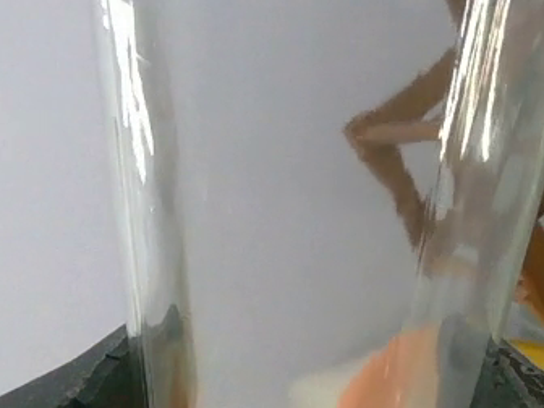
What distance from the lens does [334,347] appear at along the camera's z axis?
0.433 feet

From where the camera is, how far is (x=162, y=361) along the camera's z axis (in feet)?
0.414

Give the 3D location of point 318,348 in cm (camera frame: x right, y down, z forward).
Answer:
(0.9, 2.8, 13.2)

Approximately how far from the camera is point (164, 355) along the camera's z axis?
0.419 feet

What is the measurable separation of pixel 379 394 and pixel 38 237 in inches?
18.63

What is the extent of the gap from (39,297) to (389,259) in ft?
1.554

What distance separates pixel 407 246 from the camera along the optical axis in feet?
0.422

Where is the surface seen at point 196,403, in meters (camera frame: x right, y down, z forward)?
(-0.014, 0.038, 0.132)

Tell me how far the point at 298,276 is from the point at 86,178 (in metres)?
0.474

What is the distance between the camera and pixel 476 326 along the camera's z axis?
13.0 cm

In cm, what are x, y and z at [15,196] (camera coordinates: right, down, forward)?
(-19.5, -0.4, 56.3)

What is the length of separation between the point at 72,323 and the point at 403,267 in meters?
0.469

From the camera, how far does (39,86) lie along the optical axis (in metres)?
0.578

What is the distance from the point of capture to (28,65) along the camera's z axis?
0.576 meters

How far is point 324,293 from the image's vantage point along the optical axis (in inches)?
5.10

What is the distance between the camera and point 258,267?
127 mm

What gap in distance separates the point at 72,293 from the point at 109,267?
3.4cm
